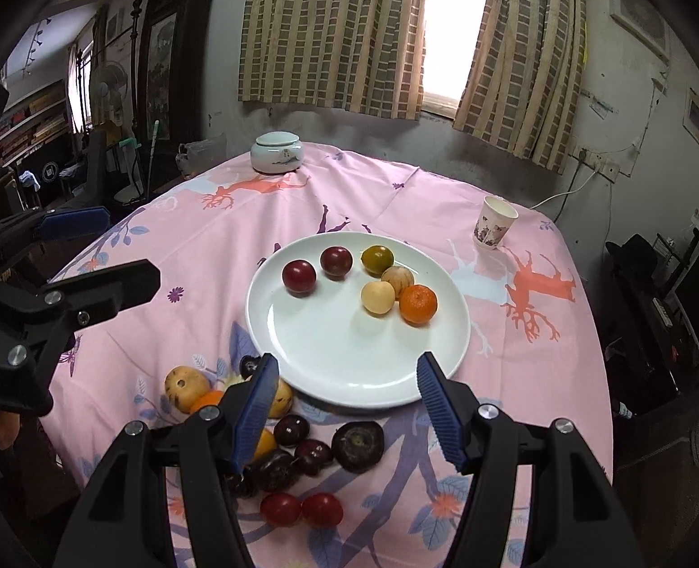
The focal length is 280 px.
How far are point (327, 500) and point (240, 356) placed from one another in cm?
17.0

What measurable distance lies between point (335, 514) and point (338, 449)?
58 mm

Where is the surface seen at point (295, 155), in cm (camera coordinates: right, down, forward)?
(-12.9, -31.0, 60.9)

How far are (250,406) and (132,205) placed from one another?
7.600 feet

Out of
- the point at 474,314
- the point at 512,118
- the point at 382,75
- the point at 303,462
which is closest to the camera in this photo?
the point at 303,462

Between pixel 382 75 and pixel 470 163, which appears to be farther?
pixel 470 163

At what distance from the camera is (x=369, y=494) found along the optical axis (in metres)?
0.184

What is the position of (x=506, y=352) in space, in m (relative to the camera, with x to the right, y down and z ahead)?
(0.196, 0.085, 0.299)

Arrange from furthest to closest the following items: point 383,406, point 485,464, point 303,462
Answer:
point 383,406 > point 303,462 > point 485,464

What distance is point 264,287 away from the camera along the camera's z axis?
1.049 feet

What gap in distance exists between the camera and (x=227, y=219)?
45.3 cm

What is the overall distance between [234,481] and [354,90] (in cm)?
113.7

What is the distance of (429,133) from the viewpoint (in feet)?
3.329

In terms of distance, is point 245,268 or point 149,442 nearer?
point 149,442

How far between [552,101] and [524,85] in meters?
0.118

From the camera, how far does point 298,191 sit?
551mm

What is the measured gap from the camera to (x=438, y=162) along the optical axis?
1.080m

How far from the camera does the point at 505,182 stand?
99.5 centimetres

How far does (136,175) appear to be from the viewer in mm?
1466

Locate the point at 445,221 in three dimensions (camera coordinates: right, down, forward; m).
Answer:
(0.192, -0.124, 0.519)

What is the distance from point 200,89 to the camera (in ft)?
3.943

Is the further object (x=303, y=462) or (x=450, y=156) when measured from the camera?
(x=450, y=156)

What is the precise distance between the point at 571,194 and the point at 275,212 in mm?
1174
